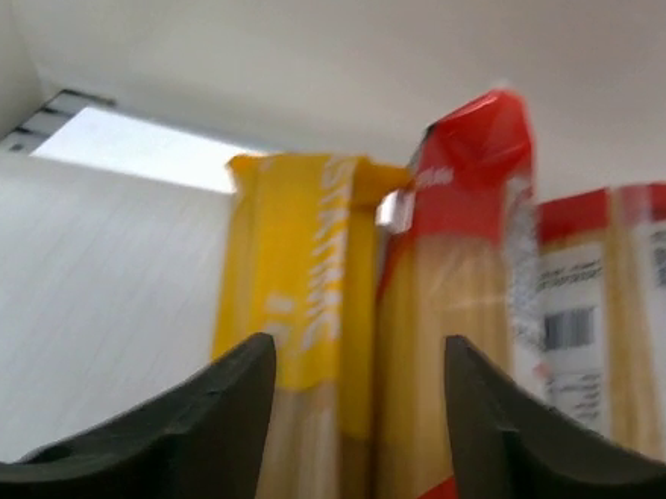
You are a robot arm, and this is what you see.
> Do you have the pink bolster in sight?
No
> Locate a yellow pack and estimate the distance from the camera (metres).
(299, 295), 0.208m
> Let me know the depth of pixel (193, 495). Tell me briefly.
Close to 0.086m.
> I'm trying to figure out if pixel (194, 366) or pixel (486, 410) is closer to the camera. Which? Tell me briefly.
It's pixel (486, 410).
> Locate a red bag and estimate the distance from the camera (metres).
(466, 217), 0.237m
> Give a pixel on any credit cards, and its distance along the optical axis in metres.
This photo doesn't show any credit cards.
